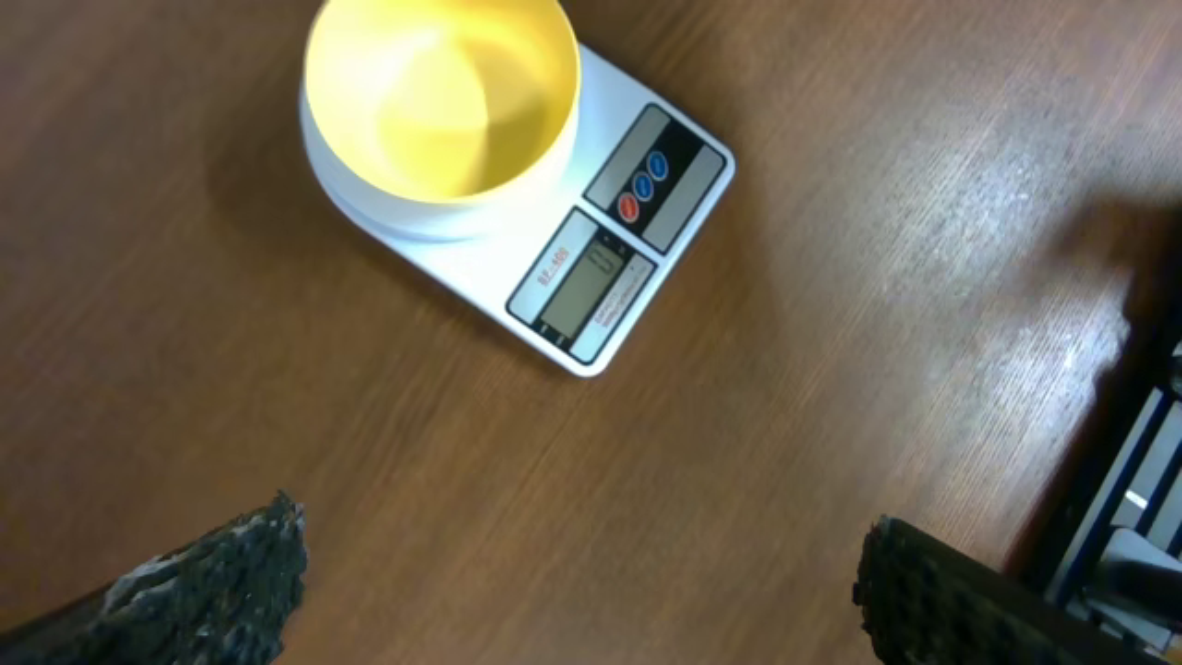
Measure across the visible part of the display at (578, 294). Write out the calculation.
True size ≈ 5.2 cm
Edges: (554, 329), (610, 249)
Size in the image = √((610 - 554)² + (329 - 249)²) = 98 px
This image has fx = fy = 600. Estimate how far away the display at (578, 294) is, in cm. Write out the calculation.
Depth = focal length · true size / size in the image = 600 · 5.2 / 98 = 31.8 cm
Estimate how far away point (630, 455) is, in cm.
32.9
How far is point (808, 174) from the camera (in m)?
0.353
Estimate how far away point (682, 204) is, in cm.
32.9
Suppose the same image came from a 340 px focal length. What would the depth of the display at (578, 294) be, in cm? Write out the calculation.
Depth = focal length · true size / size in the image = 340 · 5.2 / 98 = 18.0 cm
